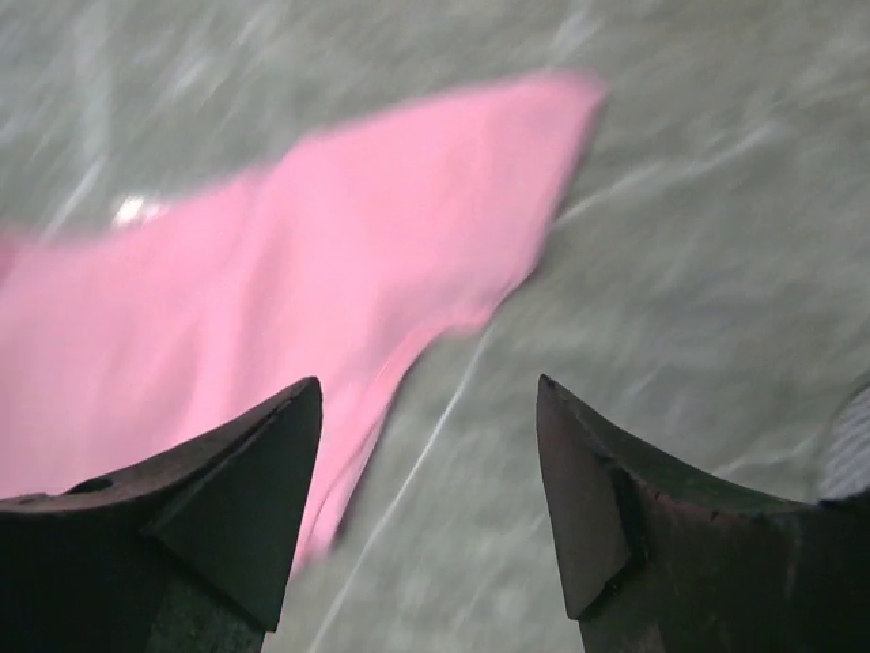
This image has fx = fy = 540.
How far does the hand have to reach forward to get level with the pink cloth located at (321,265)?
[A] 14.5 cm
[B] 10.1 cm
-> [A]
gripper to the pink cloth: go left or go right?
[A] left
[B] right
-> [A]
